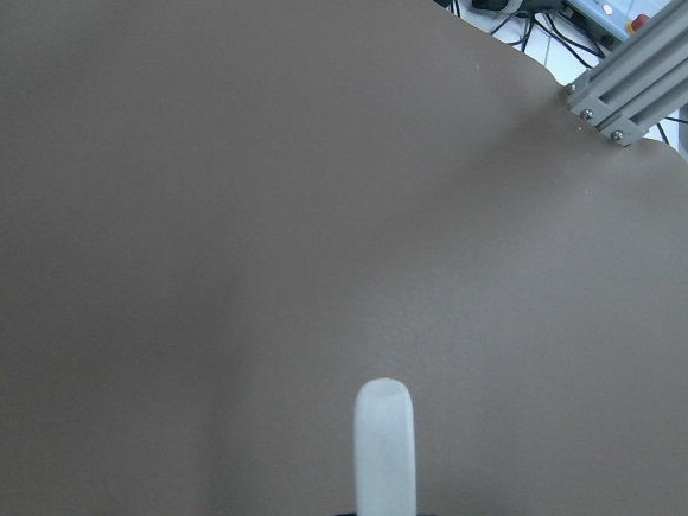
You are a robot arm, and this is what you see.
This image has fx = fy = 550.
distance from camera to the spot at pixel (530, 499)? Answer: 29.7 centimetres
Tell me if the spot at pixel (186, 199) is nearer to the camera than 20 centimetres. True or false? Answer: false
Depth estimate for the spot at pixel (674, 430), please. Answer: 36.3 centimetres
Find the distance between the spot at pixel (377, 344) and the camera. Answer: 29.7 centimetres
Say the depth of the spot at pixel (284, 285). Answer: 28.8 centimetres
